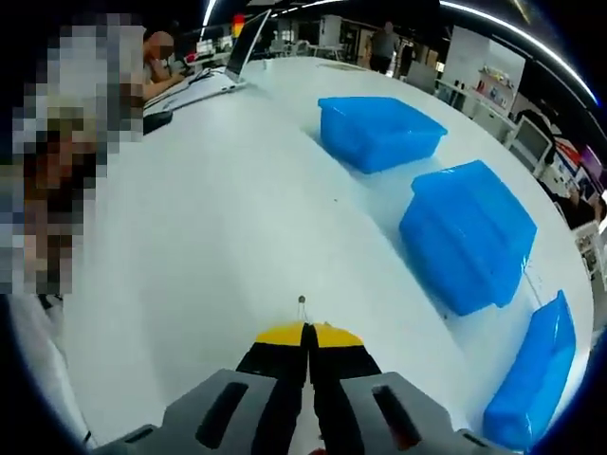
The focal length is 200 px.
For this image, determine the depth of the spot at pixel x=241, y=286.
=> 0.143 meters
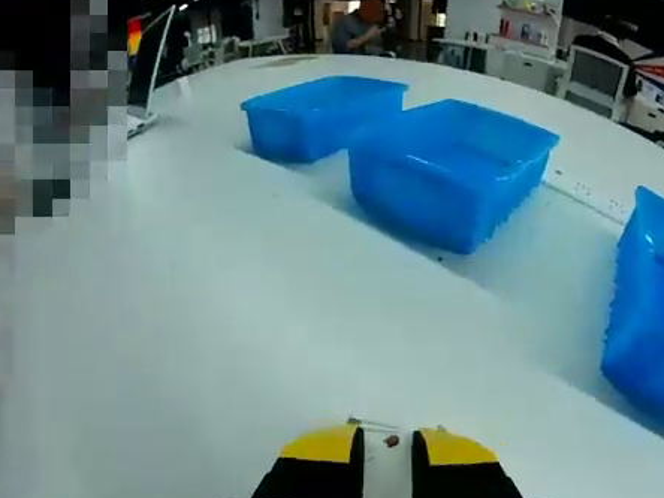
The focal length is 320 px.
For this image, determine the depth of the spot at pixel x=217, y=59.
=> 4.593 meters
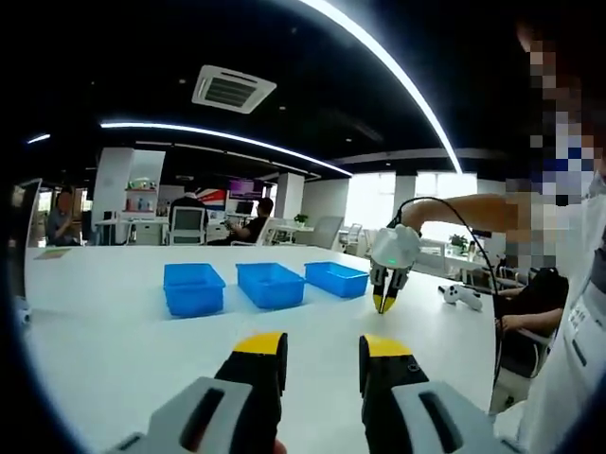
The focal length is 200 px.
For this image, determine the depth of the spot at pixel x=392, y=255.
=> 0.331 meters
